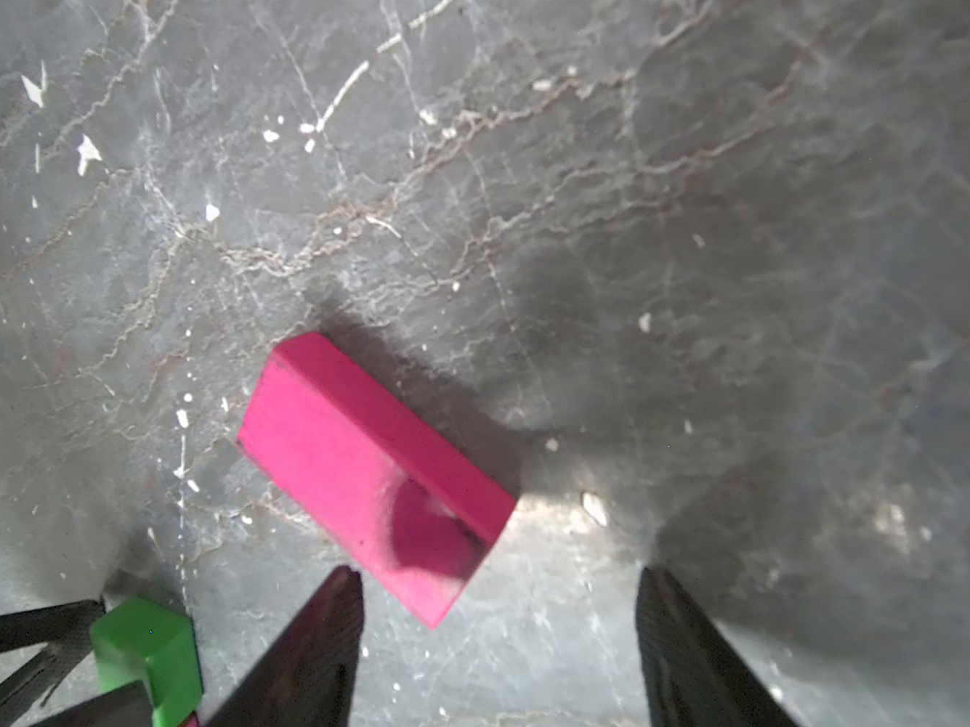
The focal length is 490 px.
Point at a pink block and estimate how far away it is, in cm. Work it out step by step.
Position in the image: (374, 473)
Edges: (259, 380), (476, 567)
Apparent size = sqrt((476 - 259)^2 + (567 - 380)^2) = 286 px
Real size: about 5.7 cm
Distance = focal length * real size / apparent size = 490 * 5.7 / 286 = 9.8 cm
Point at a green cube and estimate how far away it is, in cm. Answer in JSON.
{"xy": [142, 637], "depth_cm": 15.6}
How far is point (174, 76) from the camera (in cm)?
11.6
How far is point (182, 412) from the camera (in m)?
0.140
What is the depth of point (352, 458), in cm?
9.9
